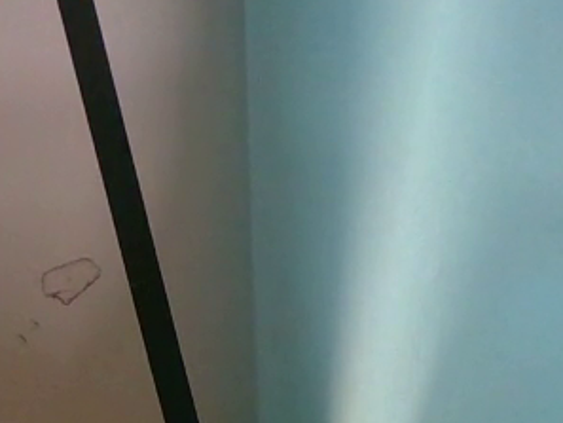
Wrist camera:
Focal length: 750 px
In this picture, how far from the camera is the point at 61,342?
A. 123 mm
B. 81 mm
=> B
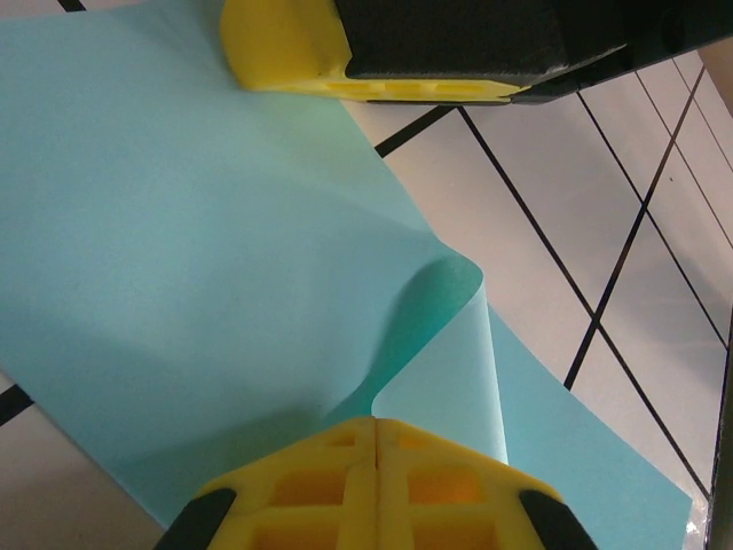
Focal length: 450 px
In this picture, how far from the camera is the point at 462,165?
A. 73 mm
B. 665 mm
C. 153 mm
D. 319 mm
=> C
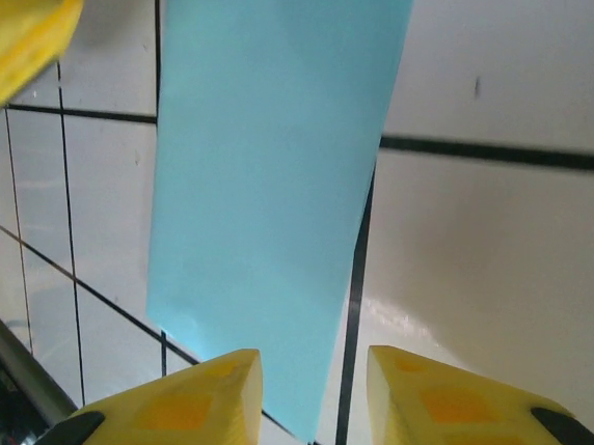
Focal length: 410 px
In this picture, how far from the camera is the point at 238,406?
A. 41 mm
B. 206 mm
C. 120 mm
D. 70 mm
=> D
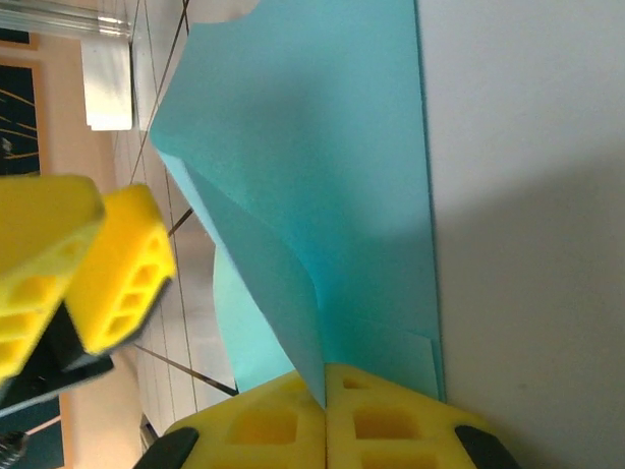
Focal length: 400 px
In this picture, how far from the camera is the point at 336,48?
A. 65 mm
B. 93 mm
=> B
